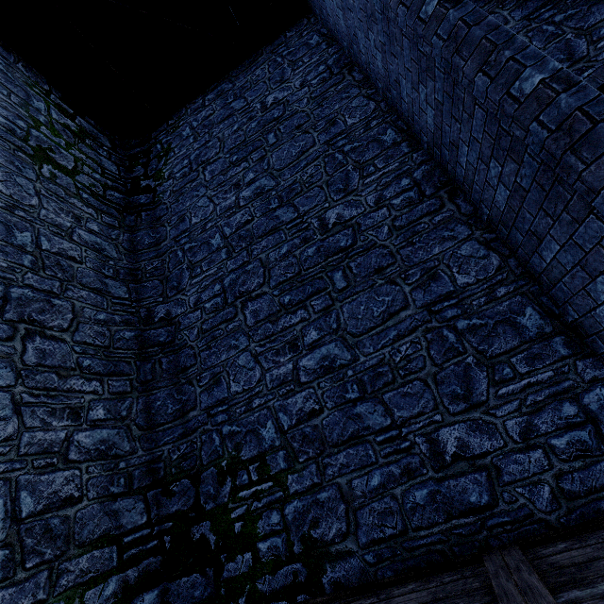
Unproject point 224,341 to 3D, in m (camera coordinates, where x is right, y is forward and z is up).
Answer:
(-1.25, 4.87, -0.63)

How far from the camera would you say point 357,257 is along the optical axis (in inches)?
175

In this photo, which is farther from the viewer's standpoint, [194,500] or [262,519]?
[194,500]

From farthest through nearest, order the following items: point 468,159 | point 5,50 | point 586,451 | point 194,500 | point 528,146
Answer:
1. point 5,50
2. point 194,500
3. point 468,159
4. point 586,451
5. point 528,146

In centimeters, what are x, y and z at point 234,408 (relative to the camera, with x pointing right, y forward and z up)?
(-99, 441, -155)

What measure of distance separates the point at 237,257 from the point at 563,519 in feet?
17.1

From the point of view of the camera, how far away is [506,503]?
9.75 feet

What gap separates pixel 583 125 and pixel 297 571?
4.94 m

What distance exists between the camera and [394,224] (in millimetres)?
4395

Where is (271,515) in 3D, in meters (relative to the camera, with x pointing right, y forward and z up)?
(-0.38, 3.75, -2.65)

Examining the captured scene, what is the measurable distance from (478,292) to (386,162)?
98.4 inches

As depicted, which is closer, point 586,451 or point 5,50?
point 586,451

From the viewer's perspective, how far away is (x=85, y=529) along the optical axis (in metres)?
3.39

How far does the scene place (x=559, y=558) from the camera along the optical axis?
2.42 m

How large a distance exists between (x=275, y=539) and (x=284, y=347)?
7.64 ft

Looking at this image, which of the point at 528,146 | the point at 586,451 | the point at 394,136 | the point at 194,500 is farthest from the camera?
the point at 394,136

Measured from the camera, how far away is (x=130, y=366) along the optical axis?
486 cm

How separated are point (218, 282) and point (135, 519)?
3508 millimetres

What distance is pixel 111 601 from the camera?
10.8ft

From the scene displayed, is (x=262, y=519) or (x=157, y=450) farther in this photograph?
(x=157, y=450)

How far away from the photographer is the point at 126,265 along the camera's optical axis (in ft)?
19.2

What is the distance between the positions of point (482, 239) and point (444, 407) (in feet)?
7.07

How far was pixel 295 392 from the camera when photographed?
4141 millimetres
